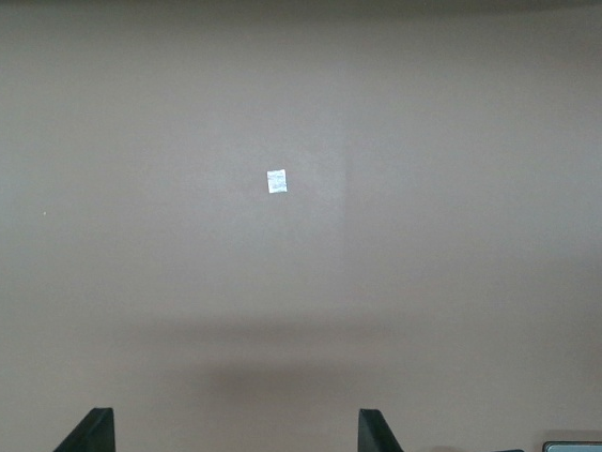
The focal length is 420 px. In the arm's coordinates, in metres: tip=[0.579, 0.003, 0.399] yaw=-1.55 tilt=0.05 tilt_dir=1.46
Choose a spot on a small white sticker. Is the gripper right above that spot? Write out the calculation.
Small white sticker: at (275, 177)
Going straight down, the gripper lands at: (269, 282)
Offset right in the picture: about 0.010 m
Offset up in the picture: about 0.143 m
Picture right, in the arm's axes = (cos(yaw), sin(yaw)) = (cos(-1.55), sin(-1.55)) = (0.021, -1.000)
Picture up, in the arm's axes = (-sin(yaw), cos(yaw)) = (1.000, 0.021)
Move = offset right * picture right + offset up * picture up = 0.010 * (0.021, -1.000) + 0.143 * (1.000, 0.021) = (0.143, -0.007) m
Goal = tip + move = (0.579, 0.003) + (0.143, -0.007) = (0.722, -0.004) m
Distance to move = sqrt(0.143^2 + (-0.007)^2) = 0.143 m
Lined up (within 0.02 m)? 0.143 >= 0.02, so no
